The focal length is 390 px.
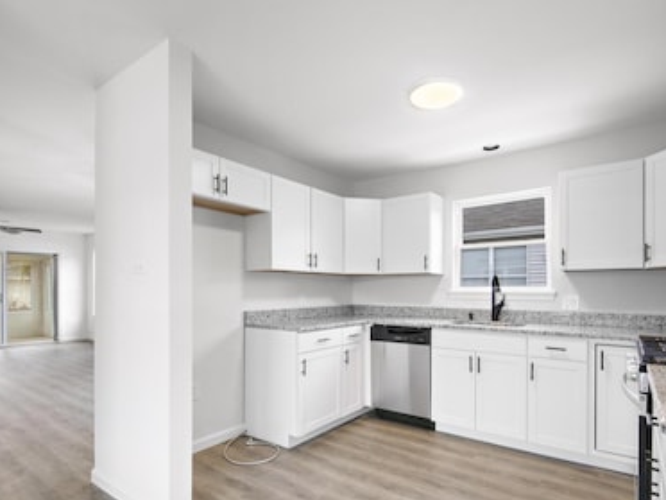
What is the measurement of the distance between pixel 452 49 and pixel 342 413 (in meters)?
2.86

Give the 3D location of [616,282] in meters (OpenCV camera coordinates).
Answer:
(2.32, 0.27, 2.95)

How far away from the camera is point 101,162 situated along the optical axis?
271 cm

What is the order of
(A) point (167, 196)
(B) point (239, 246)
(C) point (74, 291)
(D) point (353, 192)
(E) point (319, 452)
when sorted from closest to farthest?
1. (A) point (167, 196)
2. (E) point (319, 452)
3. (B) point (239, 246)
4. (D) point (353, 192)
5. (C) point (74, 291)

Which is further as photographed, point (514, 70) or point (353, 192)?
point (353, 192)

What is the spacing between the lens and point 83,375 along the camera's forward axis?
18.9ft

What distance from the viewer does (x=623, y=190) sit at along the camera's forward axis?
8.91 ft

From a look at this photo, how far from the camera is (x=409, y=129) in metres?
3.21

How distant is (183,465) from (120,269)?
1.18m

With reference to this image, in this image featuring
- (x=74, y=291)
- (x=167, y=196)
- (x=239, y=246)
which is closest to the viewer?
(x=167, y=196)

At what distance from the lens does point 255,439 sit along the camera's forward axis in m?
3.22

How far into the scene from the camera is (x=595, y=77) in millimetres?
2334

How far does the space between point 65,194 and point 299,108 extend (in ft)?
14.7

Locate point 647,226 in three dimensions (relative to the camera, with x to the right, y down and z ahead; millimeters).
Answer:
(2218, -158, 2565)

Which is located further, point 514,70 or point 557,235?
point 557,235

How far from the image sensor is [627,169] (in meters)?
2.71

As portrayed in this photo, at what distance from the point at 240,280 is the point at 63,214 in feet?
17.8

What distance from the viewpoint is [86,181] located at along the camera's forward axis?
5.18m

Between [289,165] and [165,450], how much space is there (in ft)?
9.08

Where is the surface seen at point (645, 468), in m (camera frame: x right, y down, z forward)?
(1.29, 0.90, 1.42)

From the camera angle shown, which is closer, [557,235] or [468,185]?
[557,235]

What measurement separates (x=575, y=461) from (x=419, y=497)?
1246 mm

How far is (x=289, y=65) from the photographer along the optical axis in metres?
2.41
